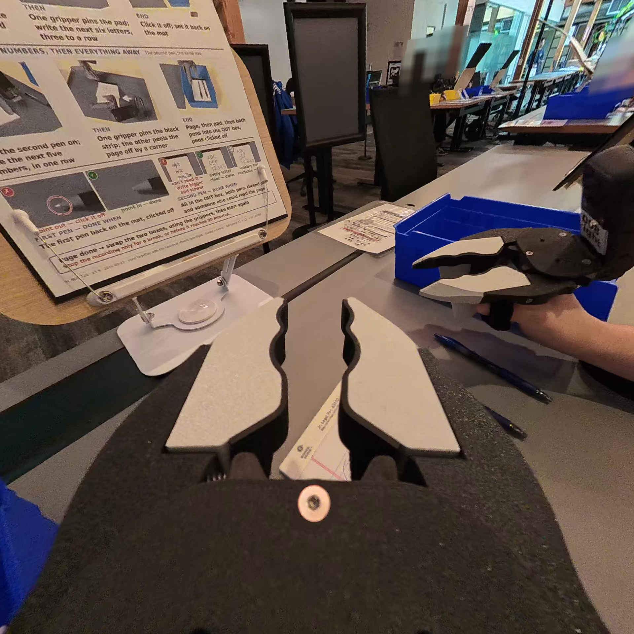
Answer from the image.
[request] Which is closer to where the photo was taken from, the instruction stand located at (178,319) or the point at (561,379)?
[reply] Pretty sure it's the point at (561,379).
[request] What distance separates the grey desk located at (566,480) from the camera? Answer in centimetres.
[reply] Its depth is about 23.9 cm.
[request] What's the camera depth reading for the notepad located at (319,446)? Answer in centimetres.
[reply] 27.4 cm or so.
[request] Next: the point at (601,0) or the point at (182,169), which is closer to the camera?
[reply] Closer: the point at (182,169)
[request] how much further is the point at (476,107) than the point at (115,62) from the cam
Answer in centimetres.
[reply] Roughly 361.2 cm.
[request] Where along the depth axis is the point at (538,55), counting from the camera? Answer in centimetres.
[reply] Somewhere near 459.7 cm.
